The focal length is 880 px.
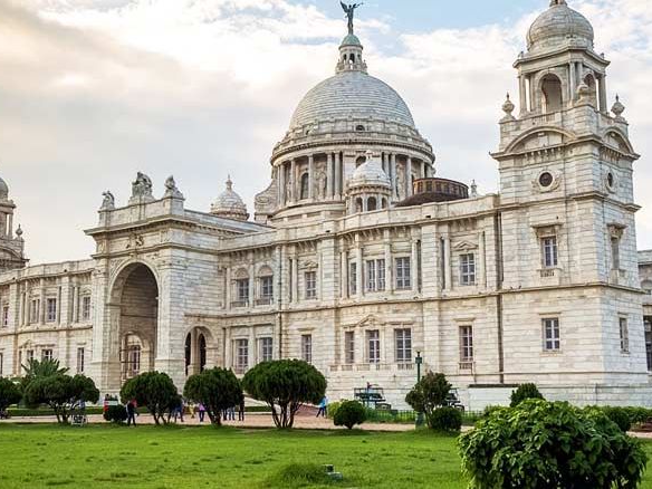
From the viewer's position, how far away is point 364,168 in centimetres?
6886

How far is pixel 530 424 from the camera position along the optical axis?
12.4 metres

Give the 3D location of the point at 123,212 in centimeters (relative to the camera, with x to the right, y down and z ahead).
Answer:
(-1473, -231, 6413)

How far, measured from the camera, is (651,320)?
2305 inches

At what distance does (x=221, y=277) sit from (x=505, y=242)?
23626 mm

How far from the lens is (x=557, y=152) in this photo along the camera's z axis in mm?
46313

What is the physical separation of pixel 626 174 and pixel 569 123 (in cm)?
521

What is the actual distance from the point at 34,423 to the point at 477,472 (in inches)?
1457

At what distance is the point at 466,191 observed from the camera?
6914 centimetres

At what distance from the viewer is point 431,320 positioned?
169ft

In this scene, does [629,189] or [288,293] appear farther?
[288,293]

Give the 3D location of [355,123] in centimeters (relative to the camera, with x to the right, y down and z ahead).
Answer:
(265, -1087, 7942)

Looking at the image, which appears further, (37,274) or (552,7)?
(37,274)

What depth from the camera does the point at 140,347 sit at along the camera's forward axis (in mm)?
75118

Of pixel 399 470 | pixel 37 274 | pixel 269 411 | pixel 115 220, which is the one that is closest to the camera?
pixel 399 470

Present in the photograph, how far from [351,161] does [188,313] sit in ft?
79.4

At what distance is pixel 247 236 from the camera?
206 ft

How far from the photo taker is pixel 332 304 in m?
56.8

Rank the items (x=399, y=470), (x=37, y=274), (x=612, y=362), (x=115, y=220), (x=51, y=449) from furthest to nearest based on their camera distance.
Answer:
(x=37, y=274), (x=115, y=220), (x=612, y=362), (x=51, y=449), (x=399, y=470)

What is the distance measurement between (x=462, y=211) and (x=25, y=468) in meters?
33.6

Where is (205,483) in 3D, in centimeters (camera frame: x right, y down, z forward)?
(-261, 520, 1919)

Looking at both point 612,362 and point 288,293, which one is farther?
point 288,293

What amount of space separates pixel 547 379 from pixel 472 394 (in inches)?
150
